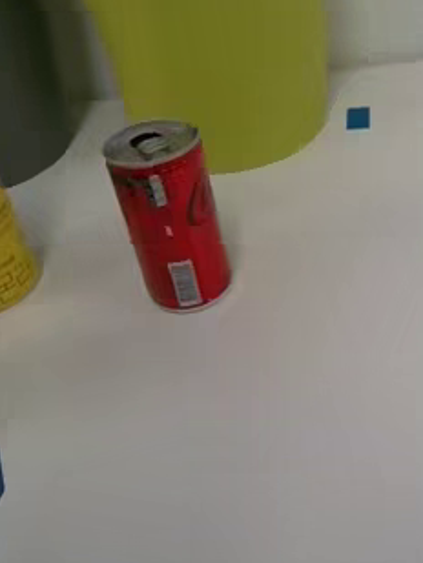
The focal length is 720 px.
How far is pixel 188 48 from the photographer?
48.4cm

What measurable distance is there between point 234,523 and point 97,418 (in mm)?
101

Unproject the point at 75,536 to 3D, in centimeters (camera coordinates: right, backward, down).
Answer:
(-6.0, -32.8, 11.3)

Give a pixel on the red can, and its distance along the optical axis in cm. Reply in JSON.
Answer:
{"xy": [168, 215], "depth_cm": 38.4}

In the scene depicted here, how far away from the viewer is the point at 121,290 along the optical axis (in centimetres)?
46.0

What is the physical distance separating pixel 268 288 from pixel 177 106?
168mm

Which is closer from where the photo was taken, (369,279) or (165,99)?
(369,279)

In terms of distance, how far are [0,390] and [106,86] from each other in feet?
1.260

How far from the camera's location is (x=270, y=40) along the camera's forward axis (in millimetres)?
488

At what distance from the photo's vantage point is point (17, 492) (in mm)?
354

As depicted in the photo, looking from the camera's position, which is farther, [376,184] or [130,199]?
[376,184]

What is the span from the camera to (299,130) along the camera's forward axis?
0.547 m

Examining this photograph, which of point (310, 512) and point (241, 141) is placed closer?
point (310, 512)

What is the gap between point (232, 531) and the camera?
0.313 metres

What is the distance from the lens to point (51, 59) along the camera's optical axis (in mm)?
605

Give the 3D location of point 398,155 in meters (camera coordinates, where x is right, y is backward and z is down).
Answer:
(0.139, -0.520, -0.094)

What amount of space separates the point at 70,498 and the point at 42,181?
1.057 feet

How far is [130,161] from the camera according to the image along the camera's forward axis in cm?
37.3
